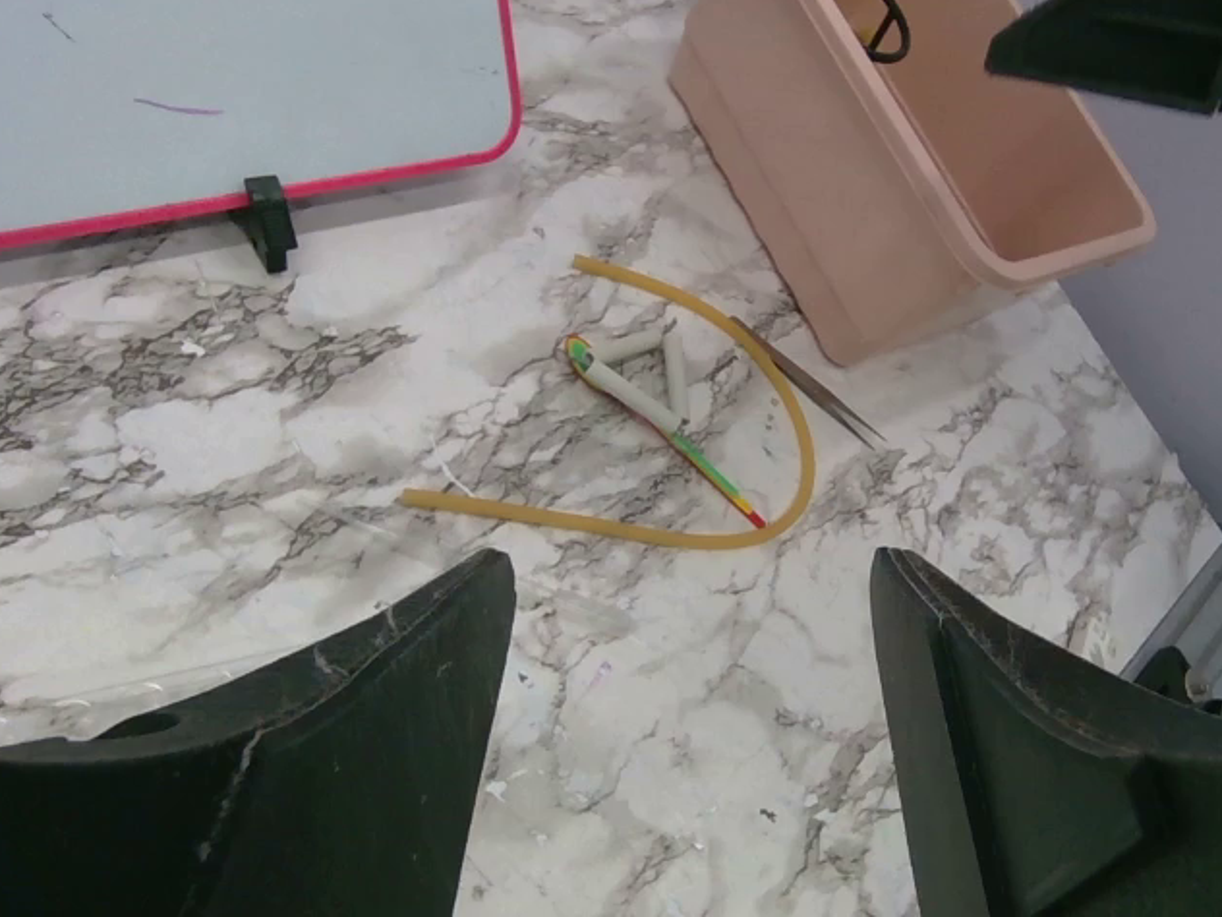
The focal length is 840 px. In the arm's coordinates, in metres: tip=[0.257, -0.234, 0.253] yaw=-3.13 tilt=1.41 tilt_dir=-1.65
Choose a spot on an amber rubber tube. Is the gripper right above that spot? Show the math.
Amber rubber tube: at (418, 500)
Spot straight below the gripper: (417, 768)
Gap right in the picture ≈ -0.020 m
Gap up in the picture ≈ 0.110 m
Picture right, in the arm's axes = (cos(yaw), sin(yaw)) = (cos(-3.13), sin(-3.13)) = (-1.000, -0.012)
Picture up, in the arm's axes = (-sin(yaw), cos(yaw)) = (0.012, -1.000)
Move = gap right × picture right + gap up × picture up = -0.020 × (-1.000, -0.012) + 0.110 × (0.012, -1.000) = (0.021, -0.110) m
Goal = tip + move = (0.257, -0.234) + (0.021, -0.110) = (0.278, -0.344) m
Length of the move = √(0.021² + (-0.110)²) = 0.112 m
Lined up (within 0.02 m)? 0.112 ≥ 0.02, so no
